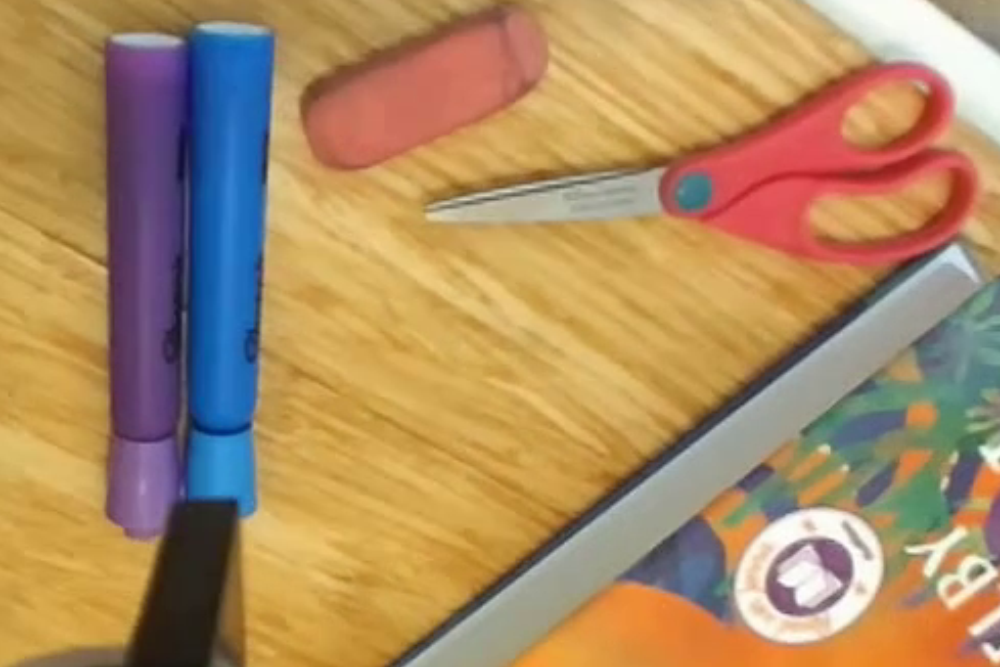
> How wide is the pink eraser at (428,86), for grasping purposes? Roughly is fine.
22 mm
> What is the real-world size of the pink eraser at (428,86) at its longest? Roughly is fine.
58 mm
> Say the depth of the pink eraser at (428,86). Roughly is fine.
332 mm
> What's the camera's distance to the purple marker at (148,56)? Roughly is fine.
317 mm
